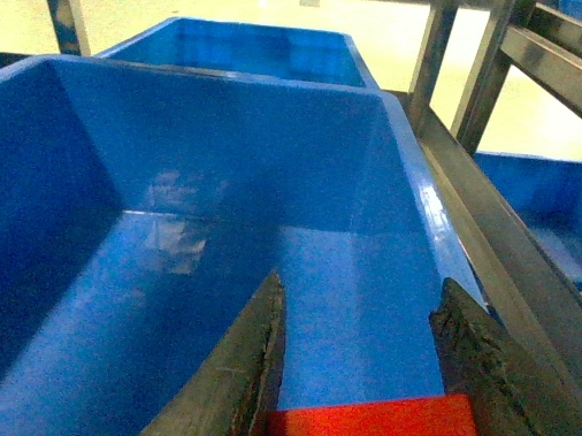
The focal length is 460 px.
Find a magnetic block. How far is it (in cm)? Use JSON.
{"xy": [374, 425], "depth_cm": 6.8}
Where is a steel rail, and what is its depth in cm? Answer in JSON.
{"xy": [495, 235], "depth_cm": 57.0}
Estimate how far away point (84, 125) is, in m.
0.475
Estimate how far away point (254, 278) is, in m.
0.453
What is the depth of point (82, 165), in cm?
49.1
